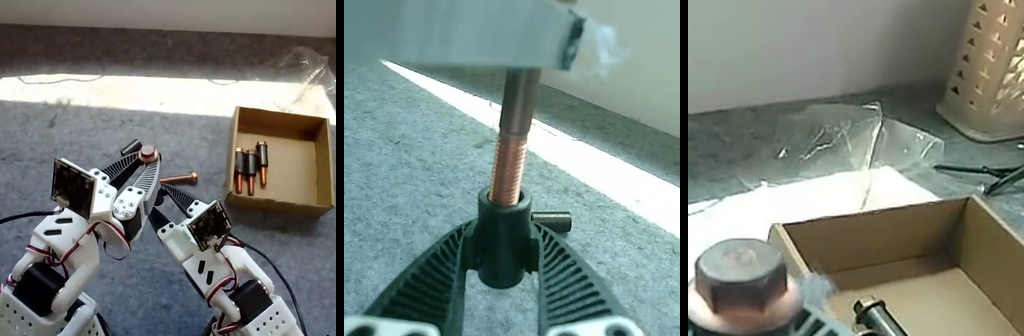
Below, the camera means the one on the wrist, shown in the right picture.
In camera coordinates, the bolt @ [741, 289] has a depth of 10.5 centimetres.
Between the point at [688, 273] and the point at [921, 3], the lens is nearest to the point at [688, 273].
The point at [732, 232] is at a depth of 43.0 centimetres.
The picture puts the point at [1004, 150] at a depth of 62.2 centimetres.
